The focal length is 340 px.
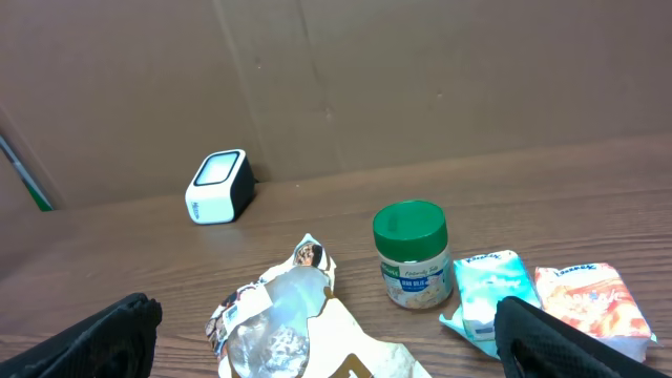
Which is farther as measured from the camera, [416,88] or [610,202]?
[416,88]

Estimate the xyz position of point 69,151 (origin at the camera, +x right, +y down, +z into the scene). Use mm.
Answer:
(-629, -86, 806)

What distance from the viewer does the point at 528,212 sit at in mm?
413

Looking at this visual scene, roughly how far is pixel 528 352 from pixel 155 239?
61.5 cm

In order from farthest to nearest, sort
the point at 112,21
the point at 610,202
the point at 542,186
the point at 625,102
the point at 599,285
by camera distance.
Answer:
the point at 112,21, the point at 625,102, the point at 542,186, the point at 610,202, the point at 599,285

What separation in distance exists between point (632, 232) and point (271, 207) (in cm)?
48.1

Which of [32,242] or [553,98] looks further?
[32,242]

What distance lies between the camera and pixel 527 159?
21.00 inches

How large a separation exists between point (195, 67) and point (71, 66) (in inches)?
11.30

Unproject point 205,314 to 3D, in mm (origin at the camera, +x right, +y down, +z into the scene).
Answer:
(-145, 144, 384)

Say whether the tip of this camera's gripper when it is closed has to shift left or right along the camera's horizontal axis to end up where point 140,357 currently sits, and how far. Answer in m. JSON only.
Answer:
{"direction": "left", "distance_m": 0.049}

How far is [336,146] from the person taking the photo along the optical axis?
2.103 feet

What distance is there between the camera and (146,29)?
0.614 metres

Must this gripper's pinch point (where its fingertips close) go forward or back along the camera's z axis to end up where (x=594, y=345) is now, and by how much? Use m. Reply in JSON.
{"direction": "back", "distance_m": 0.030}

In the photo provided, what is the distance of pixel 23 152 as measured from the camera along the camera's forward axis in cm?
84.7

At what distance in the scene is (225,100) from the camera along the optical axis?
0.646 m

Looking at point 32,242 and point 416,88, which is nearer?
point 416,88

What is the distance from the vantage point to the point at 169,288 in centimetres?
44.4

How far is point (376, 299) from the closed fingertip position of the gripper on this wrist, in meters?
0.265

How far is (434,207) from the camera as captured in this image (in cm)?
31.4

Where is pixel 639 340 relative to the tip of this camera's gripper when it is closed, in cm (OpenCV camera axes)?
(17.6, 5.3, 9.9)

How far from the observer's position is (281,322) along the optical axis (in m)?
0.292

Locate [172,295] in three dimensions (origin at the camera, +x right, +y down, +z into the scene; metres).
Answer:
(-0.203, 0.137, 0.428)

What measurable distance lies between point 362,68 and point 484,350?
45.1cm

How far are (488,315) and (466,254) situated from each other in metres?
0.137

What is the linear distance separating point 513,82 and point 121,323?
0.592 m

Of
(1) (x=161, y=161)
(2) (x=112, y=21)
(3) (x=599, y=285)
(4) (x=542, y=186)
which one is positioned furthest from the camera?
(1) (x=161, y=161)
